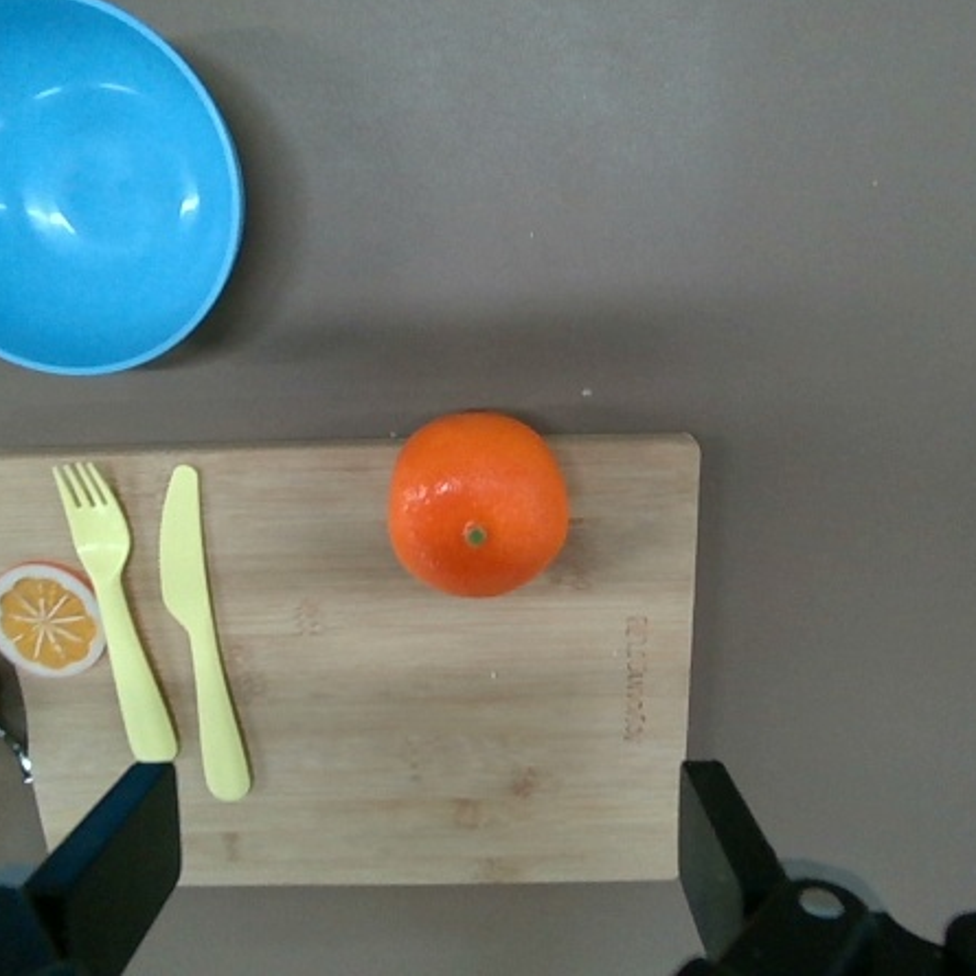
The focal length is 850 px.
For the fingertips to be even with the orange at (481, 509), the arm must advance 16cm.
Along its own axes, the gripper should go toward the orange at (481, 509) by 1cm right and 3cm up.
